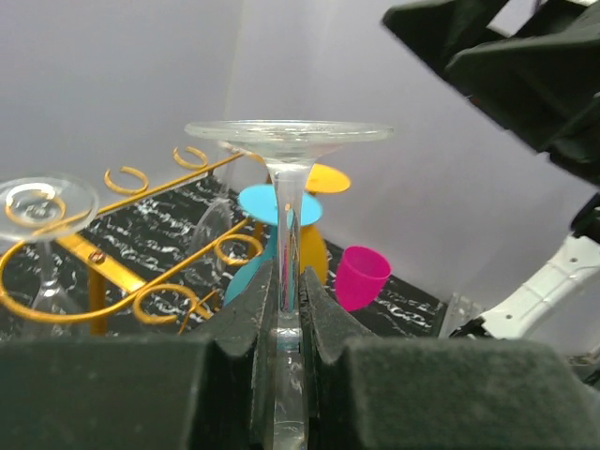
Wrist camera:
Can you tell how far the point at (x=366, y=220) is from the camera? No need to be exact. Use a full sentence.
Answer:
The distance from the camera to the point at (x=366, y=220) is 0.91 meters.
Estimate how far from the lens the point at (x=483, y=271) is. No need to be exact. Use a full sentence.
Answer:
Along the camera's viewing axis, the point at (x=483, y=271) is 0.80 meters out.
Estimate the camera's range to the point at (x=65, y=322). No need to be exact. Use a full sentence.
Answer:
In camera coordinates, the point at (x=65, y=322) has a depth of 0.19 meters.
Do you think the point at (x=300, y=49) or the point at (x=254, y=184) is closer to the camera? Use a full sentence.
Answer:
Between the point at (x=300, y=49) and the point at (x=254, y=184), the one closer to the camera is the point at (x=300, y=49).
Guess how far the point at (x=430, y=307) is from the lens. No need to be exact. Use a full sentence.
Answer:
The distance from the camera to the point at (x=430, y=307) is 0.81 meters.
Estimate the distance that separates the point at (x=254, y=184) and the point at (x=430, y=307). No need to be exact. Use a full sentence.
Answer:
The Euclidean distance from the point at (x=254, y=184) to the point at (x=430, y=307) measures 0.57 meters.
